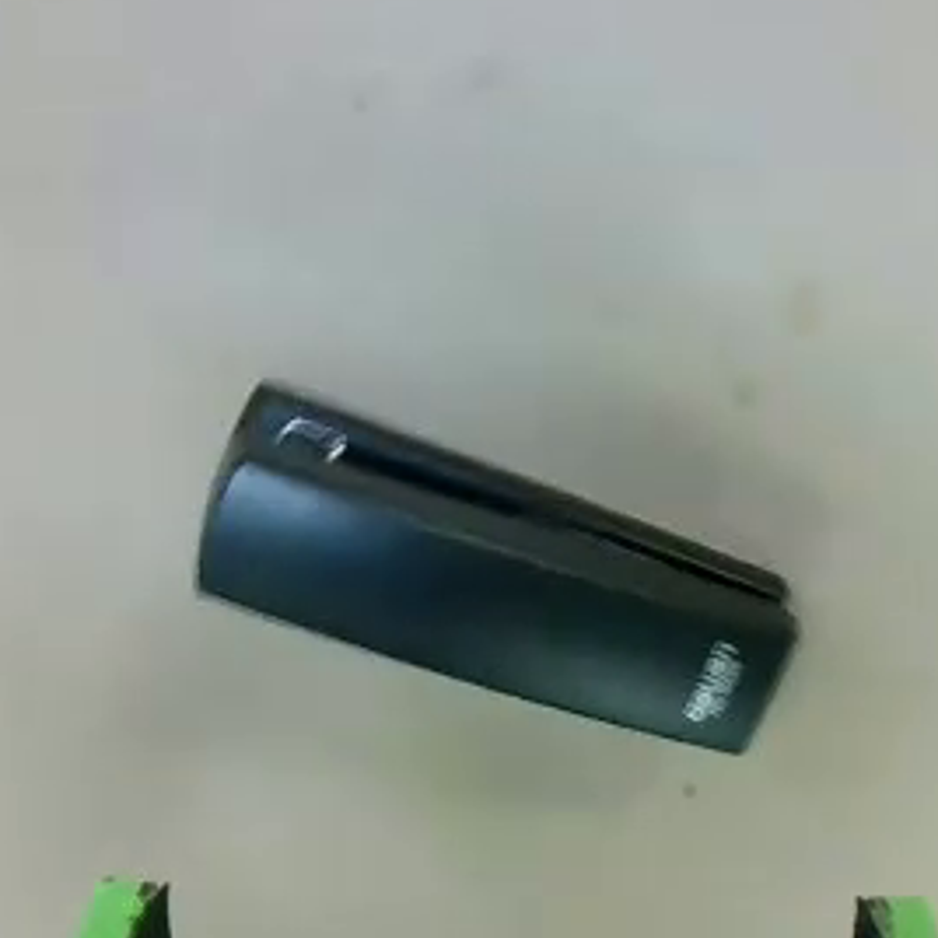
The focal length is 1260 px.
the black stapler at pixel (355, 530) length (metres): 0.110
